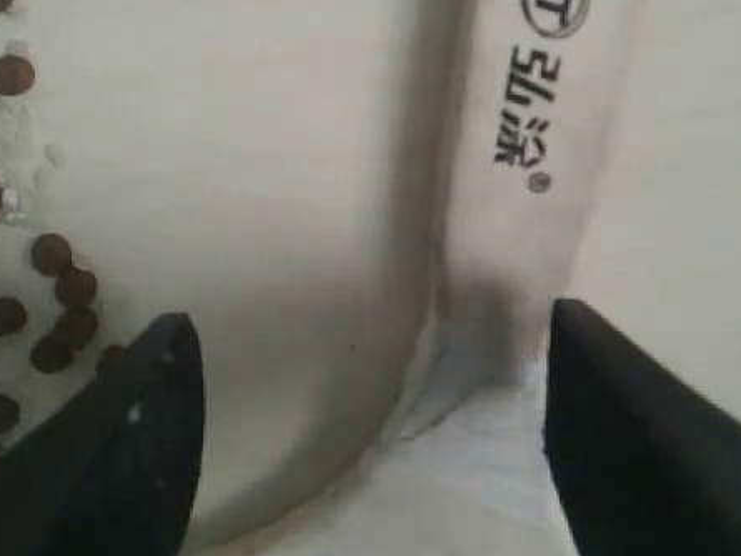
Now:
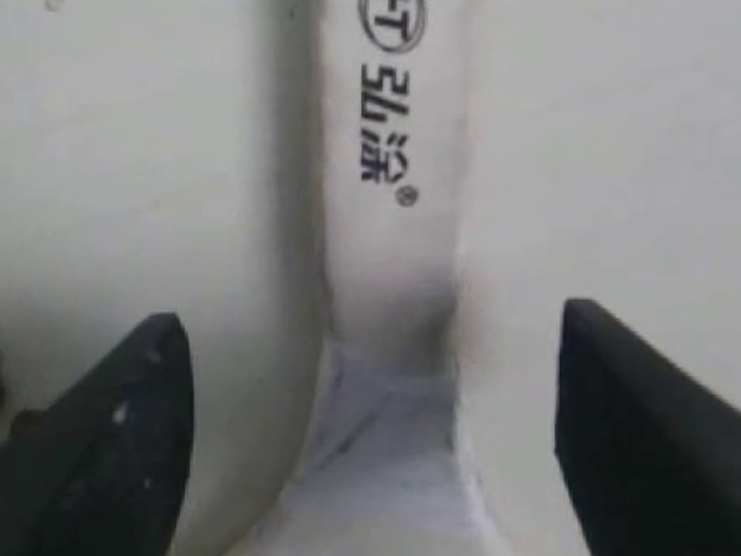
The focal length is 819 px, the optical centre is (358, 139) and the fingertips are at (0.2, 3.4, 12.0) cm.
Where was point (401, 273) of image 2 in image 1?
[519, 258]
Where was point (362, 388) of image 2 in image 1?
[460, 367]
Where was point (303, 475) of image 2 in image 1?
[387, 442]
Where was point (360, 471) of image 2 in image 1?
[446, 447]
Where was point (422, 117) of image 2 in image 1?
[567, 105]
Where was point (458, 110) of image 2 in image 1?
[606, 102]
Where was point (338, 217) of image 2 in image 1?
[463, 195]
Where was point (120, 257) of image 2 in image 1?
[231, 206]
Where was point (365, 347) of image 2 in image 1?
[470, 327]
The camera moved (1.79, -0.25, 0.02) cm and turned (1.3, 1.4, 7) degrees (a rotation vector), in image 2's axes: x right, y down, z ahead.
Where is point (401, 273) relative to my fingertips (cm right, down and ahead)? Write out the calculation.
Match in image 1: (519, 258)
Lens distortion: small
With the camera's turn undone = (519, 258) rotated by (-1.3, -1.4, -7) degrees = (513, 257)
Parallax in x = 513 − 401 = 112 px
Pixels from centre = 513 − 358 = 155 px
Depth = (focal length × move right − pixels from centre × move ahead) ÷ parallax = (819 × 1.79 − 155 × 0.02) ÷ 112 = (1466.01 − 3.1) ÷ 112 = 1462.91 ÷ 112 = 13.1 cm
Right of the camera = (x − centre x) × depth ÷ focal length = (401 − 358) × 13.1 ÷ 819 = 0.7 cm
Down from the camera = (y − centre y) × depth ÷ focal length = (273 − 139) × 13.1 ÷ 819 = 2.1 cm
Offset = (right, down, depth) − fingertips = (0.7, 2.1, 13.1) − (0.2, 3.4, 12.0) = (0.5, -1.3, 1.1) cm
Between the fingers? maybe
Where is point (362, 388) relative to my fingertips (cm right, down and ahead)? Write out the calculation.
Match in image 1: (460, 367)
Lens distortion: small
With the camera's turn undone = (460, 367) rotated by (-1.3, -1.4, -7) degrees = (469, 373)
Parallax in x = 469 − 362 = 107 px
Pixels from centre = 469 − 358 = 111 px
Depth = (focal length × move right − pixels from centre × move ahead) ÷ parallax = (819 × 1.79 − 111 × 0.02) ÷ 107 = (1466.01 − 2.22) ÷ 107 = 1463.79 ÷ 107 = 13.7 cm
Right of the camera = (x − centre x) × depth ÷ focal length = (362 − 358) × 13.7 ÷ 819 = 0.1 cm
Down from the camera = (y − centre y) × depth ÷ focal length = (388 − 139) × 13.7 ÷ 819 = 4.2 cm
Offset = (right, down, depth) − fingertips = (0.1, 4.2, 13.7) − (0.2, 3.4, 12.0) = (-0.1, 0.8, 1.7) cm
Between the fingers? maybe
